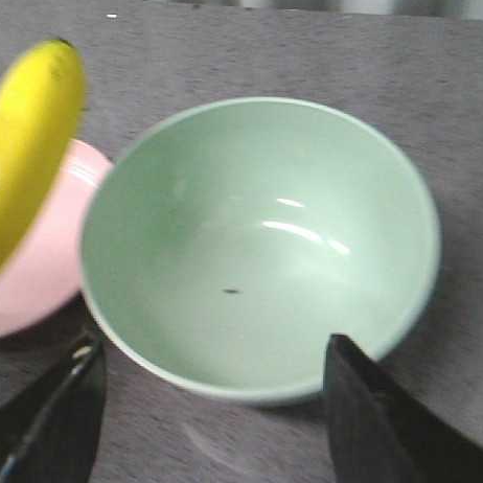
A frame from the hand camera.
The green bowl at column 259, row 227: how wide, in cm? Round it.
About 20 cm.
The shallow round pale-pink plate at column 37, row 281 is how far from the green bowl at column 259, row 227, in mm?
About 175 mm.
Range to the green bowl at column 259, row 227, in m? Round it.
About 0.37 m.
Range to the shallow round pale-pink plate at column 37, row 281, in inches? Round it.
About 15 in.
